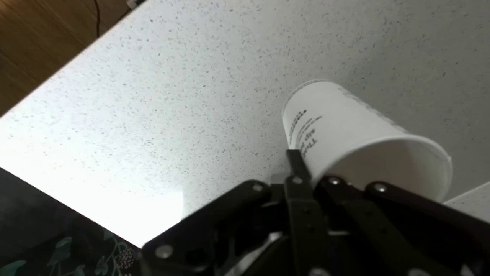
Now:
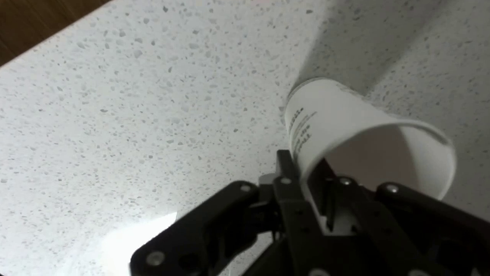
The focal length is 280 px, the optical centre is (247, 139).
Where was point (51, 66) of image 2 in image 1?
[95, 62]
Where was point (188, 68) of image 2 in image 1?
[172, 52]
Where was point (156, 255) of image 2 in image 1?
on the gripper
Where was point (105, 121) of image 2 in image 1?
[128, 91]
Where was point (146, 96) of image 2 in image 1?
[150, 72]
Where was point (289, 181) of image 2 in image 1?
on the gripper
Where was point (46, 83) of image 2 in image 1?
[93, 73]
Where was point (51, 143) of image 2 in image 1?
[98, 110]
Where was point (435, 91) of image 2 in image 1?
[319, 44]
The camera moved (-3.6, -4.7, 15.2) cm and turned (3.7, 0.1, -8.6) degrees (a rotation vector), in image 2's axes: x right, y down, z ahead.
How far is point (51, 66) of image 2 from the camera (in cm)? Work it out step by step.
Match in image 1: (95, 62)
Lens distortion: small
Without the rotation = (95, 62) rotated by (-3.7, -0.1, 8.6) degrees = (109, 60)
Shift in x = 109 - 51 = 58 px
Pixels from centre = 109 - 247 = -138 px
Depth = (focal length * move right - pixels from centre * move ahead) / shift = (280 * (-3.6) - (-138) * 15.2) / 58 = (-1008 - (-2097.6)) / 58 = 1089.6 / 58 = 18.8 cm
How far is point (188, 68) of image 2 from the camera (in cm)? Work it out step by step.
Match in image 1: (172, 52)
Lens distortion: small
Without the rotation = (172, 52) rotated by (-3.7, -0.1, 8.6) degrees = (185, 61)
Shift in y = 61 - 68 = -7 px, too small to triangulate
Depth by eye ~ 19.3 cm
